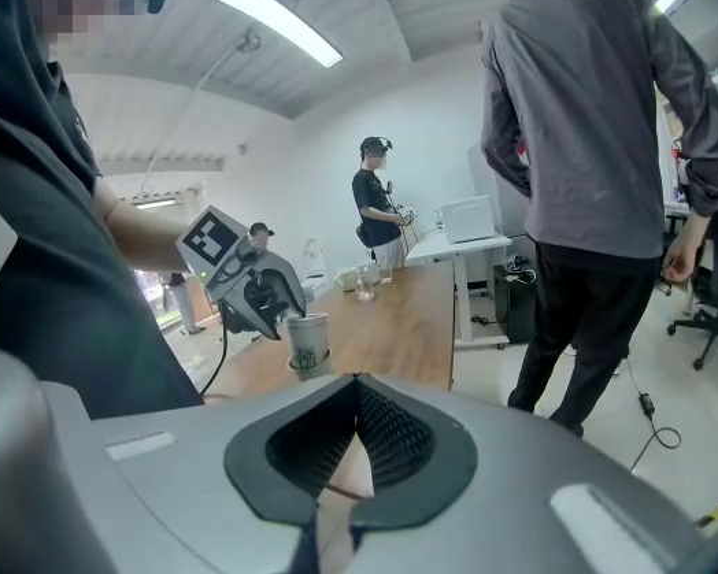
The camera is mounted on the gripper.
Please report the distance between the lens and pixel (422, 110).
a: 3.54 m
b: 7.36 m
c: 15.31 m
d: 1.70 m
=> d
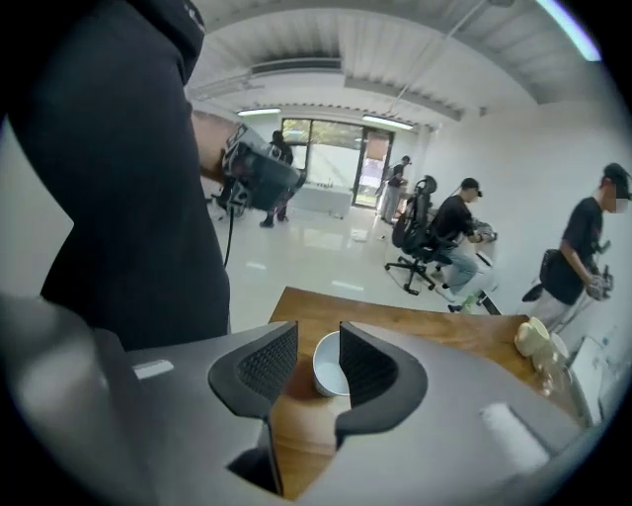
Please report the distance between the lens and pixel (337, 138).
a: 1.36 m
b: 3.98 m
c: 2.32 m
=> b
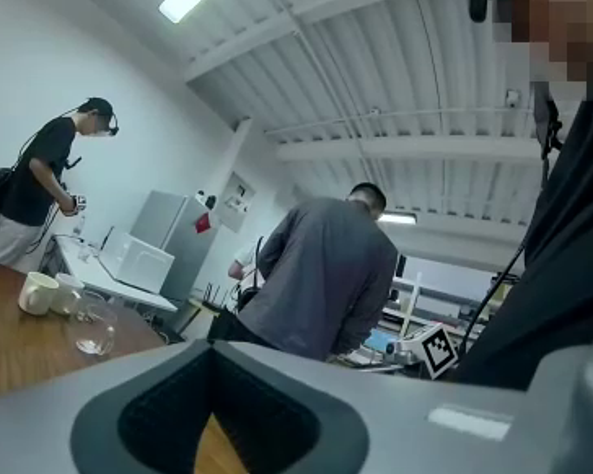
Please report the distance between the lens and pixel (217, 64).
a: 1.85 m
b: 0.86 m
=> a
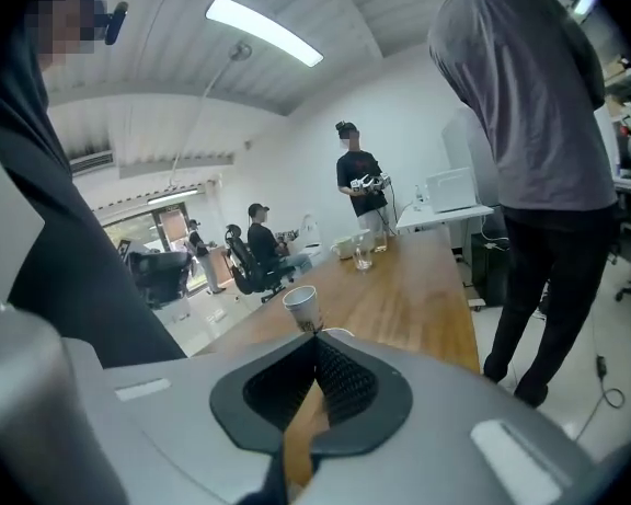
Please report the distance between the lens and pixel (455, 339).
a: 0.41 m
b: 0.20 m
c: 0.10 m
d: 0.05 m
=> b
